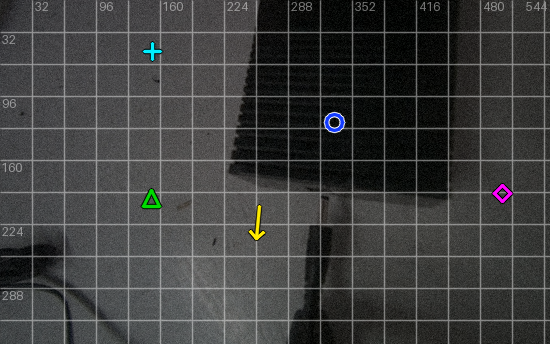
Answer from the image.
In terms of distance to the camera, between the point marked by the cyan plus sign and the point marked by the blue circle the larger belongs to the point marked by the cyan plus sign.
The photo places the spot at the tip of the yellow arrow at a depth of 11.2 centimetres.
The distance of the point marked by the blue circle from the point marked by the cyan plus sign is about 11.1 centimetres.
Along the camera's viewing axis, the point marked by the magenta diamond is 8.3 centimetres out.
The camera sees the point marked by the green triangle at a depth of 13.3 centimetres.
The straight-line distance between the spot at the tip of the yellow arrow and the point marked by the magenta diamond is 9.1 centimetres.
